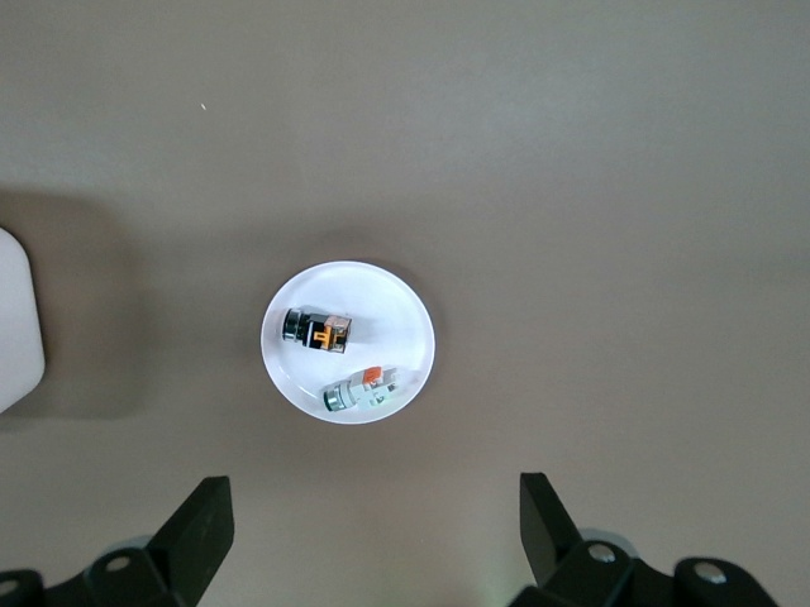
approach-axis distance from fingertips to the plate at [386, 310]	36.7 centimeters
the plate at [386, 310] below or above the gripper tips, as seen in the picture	above
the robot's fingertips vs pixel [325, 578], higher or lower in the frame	higher
